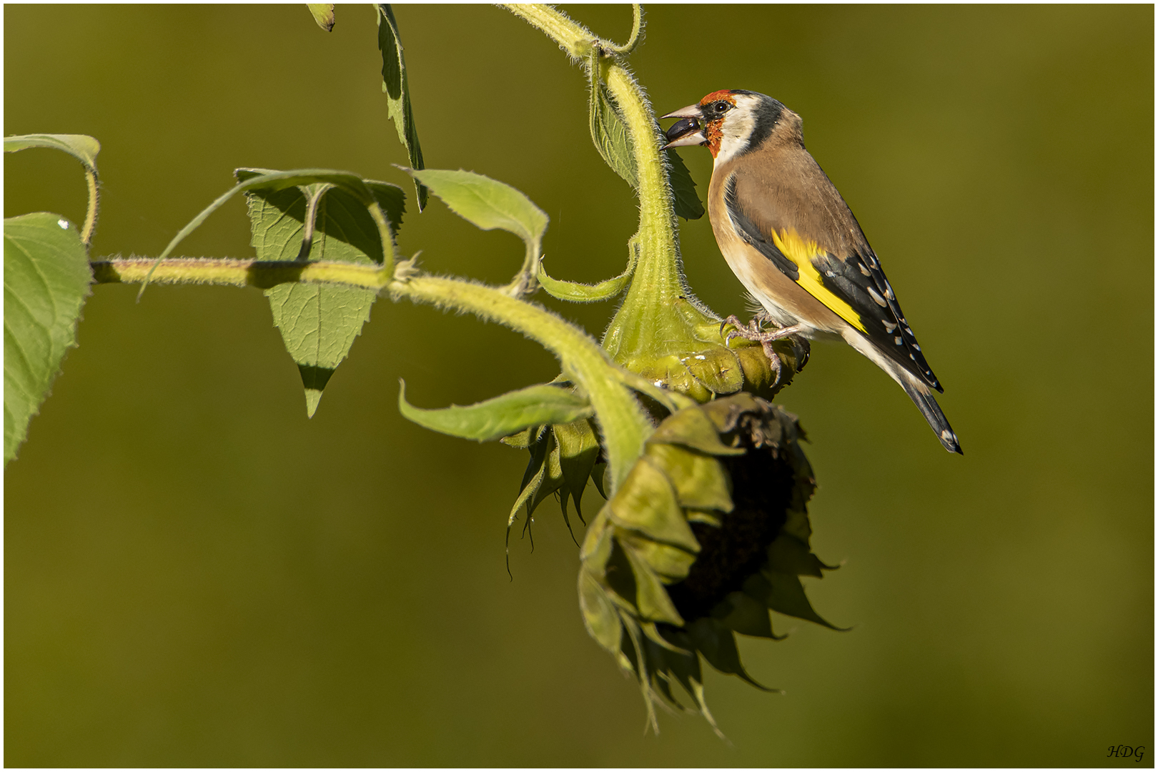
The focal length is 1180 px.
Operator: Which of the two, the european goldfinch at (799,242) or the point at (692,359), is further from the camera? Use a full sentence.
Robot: Of the two, the european goldfinch at (799,242) and the point at (692,359), the farther is the european goldfinch at (799,242).
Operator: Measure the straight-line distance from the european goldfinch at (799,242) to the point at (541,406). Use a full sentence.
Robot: The Euclidean distance from the european goldfinch at (799,242) to the point at (541,406) measures 0.170 meters.
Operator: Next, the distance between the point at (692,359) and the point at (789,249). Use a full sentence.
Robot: distance from the point at (692,359) to the point at (789,249) is roughly 0.137 meters
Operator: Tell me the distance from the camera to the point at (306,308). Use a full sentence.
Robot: The estimated depth of the point at (306,308) from the camera is 0.202 meters.
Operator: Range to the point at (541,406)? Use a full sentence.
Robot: The range from the camera to the point at (541,406) is 0.171 meters.
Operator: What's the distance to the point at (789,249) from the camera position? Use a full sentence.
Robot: The photo places the point at (789,249) at a depth of 0.322 meters.
